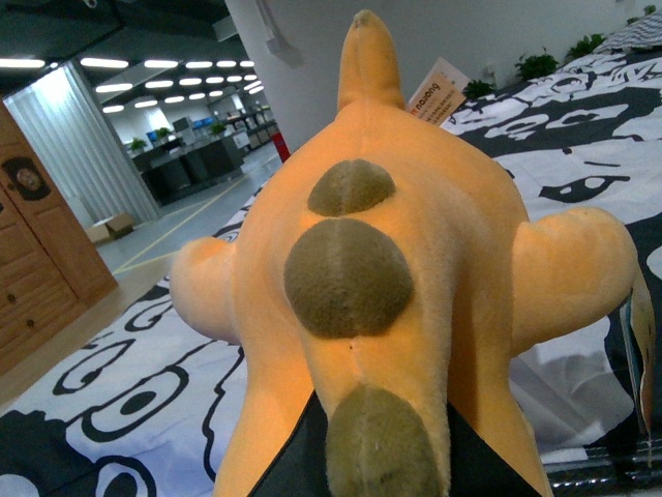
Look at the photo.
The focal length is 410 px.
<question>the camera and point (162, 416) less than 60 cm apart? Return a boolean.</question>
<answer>True</answer>
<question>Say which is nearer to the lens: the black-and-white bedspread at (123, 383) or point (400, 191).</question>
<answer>Point (400, 191)</answer>
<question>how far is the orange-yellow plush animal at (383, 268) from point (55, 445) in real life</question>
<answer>44.6 cm</answer>
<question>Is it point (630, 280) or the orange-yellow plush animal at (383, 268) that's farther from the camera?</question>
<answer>Point (630, 280)</answer>
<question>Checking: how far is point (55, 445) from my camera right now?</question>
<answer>38.0 cm</answer>
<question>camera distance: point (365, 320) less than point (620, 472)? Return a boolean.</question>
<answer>True</answer>
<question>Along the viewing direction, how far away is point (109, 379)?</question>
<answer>44.4 cm</answer>
